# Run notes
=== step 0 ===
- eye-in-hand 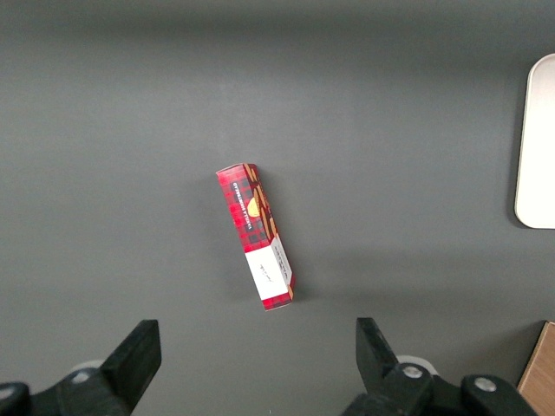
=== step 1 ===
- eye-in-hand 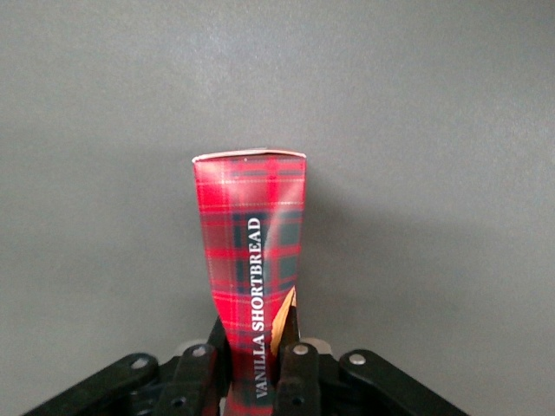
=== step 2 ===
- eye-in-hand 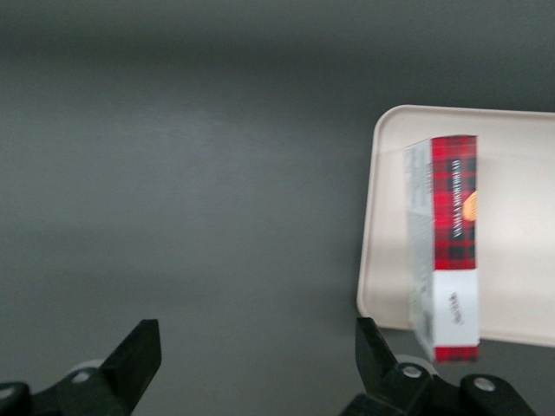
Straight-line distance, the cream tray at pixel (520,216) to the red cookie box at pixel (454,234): 15.6 centimetres.
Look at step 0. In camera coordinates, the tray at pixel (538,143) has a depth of 52.4 centimetres.
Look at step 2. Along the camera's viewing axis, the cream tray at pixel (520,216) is 38.9 centimetres out.
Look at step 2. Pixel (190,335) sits 44.9 centimetres from the camera.
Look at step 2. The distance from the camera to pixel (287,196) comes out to 41.9 centimetres.
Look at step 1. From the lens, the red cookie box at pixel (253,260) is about 11.8 centimetres away.
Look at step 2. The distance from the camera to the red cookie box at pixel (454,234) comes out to 29.9 centimetres.
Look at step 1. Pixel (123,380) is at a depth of 10.0 centimetres.
